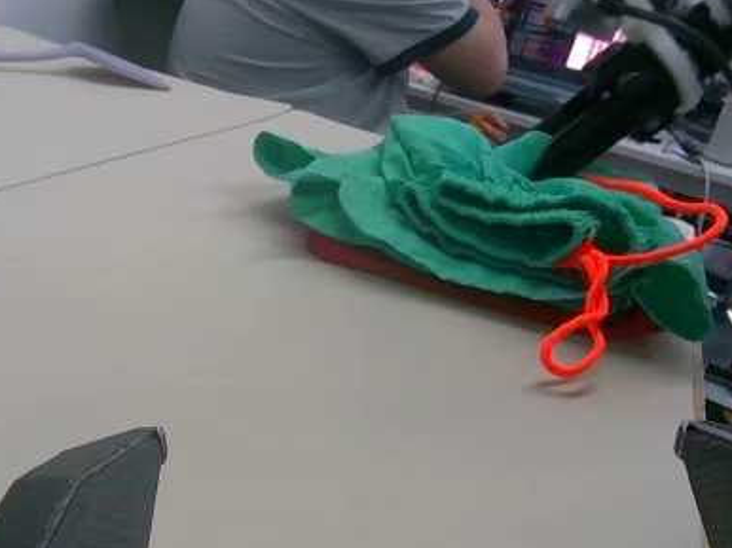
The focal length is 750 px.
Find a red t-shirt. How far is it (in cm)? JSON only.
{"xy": [397, 272], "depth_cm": 40.2}
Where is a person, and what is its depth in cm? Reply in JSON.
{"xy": [323, 27], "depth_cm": 99.9}
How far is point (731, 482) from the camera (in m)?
0.09
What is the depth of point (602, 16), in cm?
48.7
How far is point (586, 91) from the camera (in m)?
0.49
